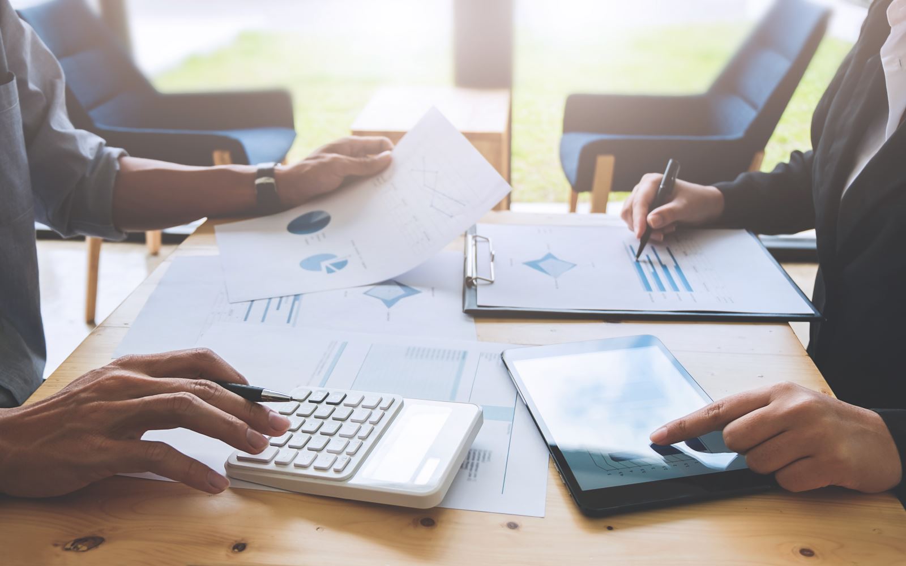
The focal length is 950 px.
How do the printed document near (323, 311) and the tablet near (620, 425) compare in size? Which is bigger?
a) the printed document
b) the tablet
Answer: a
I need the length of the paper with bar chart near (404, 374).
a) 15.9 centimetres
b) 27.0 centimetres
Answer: b
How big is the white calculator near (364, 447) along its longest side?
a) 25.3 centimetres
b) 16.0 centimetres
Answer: b
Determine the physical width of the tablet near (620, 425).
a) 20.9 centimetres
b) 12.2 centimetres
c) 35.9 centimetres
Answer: b
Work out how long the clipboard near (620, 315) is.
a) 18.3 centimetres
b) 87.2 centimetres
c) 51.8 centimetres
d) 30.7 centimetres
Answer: d
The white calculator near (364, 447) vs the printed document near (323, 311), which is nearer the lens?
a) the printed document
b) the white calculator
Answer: b
